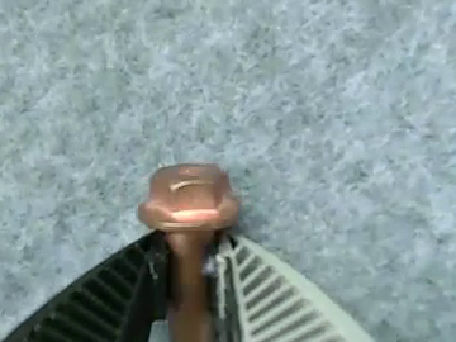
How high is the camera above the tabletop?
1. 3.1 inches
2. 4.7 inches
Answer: 2
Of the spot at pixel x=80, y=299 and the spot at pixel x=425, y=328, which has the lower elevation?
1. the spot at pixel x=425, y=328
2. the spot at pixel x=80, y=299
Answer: 1
